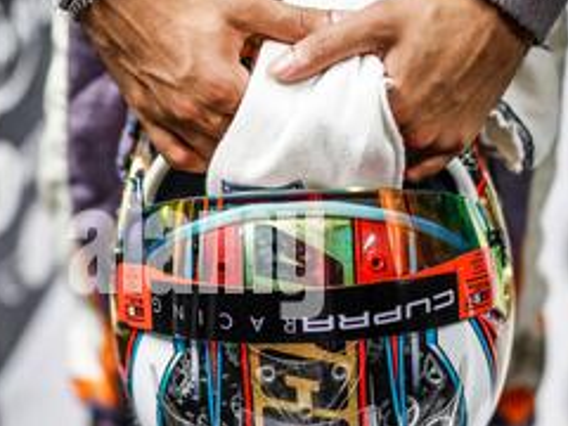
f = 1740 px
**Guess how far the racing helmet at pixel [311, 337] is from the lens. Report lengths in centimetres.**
Looks like 109.5 centimetres.

